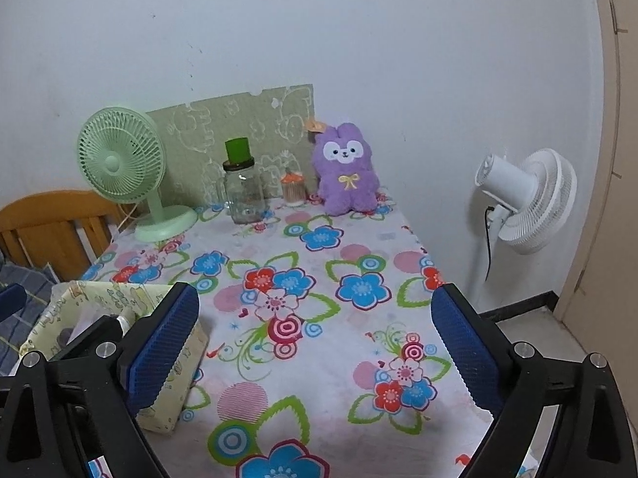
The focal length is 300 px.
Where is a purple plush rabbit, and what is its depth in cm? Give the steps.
Pixel: (342, 153)
Opposite edges: (317, 174), (371, 164)
Span in the image = sqrt((371 - 317)^2 + (174 - 164)^2) = 55 px
Actual span ≈ 12.4 cm
Depth = focal length * actual span / span in the image = 300 * 12.4 / 55 = 67.6 cm
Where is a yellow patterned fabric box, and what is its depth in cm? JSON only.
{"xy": [114, 296], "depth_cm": 32.3}
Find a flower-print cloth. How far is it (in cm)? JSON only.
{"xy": [329, 391], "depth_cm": 27.7}
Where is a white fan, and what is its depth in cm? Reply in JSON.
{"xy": [535, 195], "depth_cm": 59.6}
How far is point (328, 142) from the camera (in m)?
0.687
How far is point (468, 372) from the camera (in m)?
0.078
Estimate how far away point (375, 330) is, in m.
0.351
